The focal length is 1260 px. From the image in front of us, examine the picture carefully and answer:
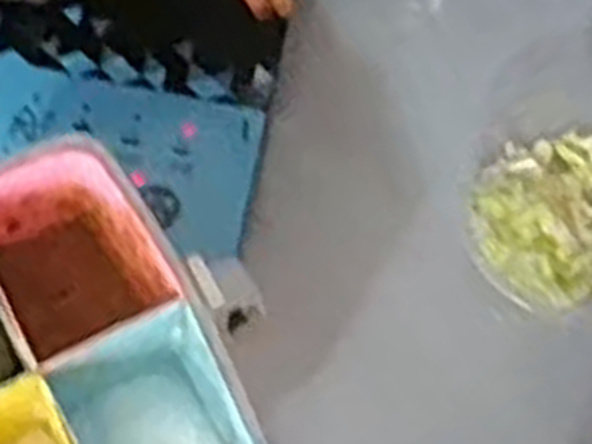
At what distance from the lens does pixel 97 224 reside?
0.475m

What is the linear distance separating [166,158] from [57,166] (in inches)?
5.14

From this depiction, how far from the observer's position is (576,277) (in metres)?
0.573

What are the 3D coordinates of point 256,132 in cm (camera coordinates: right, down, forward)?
(-1.8, -4.0, 56.6)

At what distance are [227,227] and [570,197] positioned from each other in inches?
6.42

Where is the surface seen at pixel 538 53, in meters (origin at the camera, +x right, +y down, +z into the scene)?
(0.122, -0.085, 0.643)

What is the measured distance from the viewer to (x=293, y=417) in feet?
1.883

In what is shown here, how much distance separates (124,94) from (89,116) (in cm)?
1.9

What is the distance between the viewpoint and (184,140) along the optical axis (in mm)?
563

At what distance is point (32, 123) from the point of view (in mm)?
560

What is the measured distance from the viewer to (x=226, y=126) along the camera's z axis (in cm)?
56.5

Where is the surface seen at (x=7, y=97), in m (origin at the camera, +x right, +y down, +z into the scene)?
(-0.130, -0.056, 0.563)

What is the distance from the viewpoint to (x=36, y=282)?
48.9cm

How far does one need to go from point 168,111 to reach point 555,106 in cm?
19.5

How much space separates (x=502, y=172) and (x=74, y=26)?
0.209 m

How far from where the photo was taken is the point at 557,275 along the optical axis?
22.33 inches

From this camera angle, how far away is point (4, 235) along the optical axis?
46.5 centimetres

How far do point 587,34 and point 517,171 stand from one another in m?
0.088
